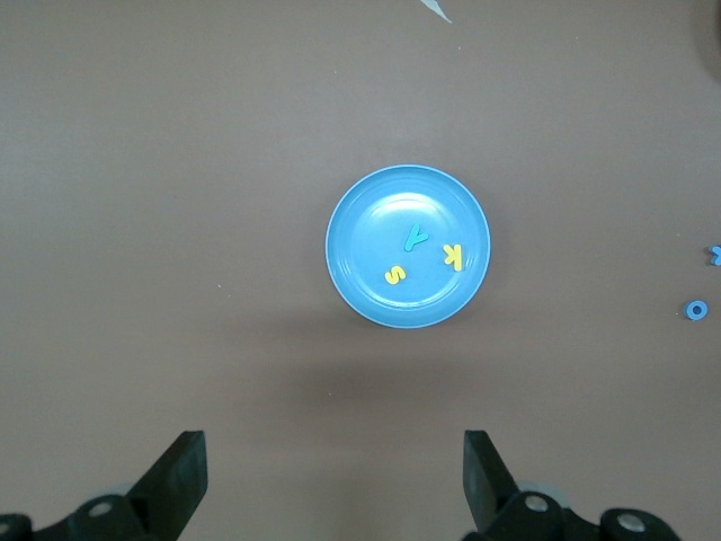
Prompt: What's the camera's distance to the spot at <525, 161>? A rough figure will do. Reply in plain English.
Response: 21 inches, roughly.

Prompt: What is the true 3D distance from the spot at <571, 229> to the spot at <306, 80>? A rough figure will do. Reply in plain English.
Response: approx 15 inches

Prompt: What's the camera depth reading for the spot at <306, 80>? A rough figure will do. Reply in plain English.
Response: Roughly 21 inches.

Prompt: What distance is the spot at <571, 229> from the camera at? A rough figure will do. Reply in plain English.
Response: 21 inches from the camera.

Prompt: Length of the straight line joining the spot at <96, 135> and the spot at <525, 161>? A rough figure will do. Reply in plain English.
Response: I'd say 21 inches.

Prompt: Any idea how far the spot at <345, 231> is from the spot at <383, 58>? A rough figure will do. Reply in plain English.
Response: My estimate is 8 inches.

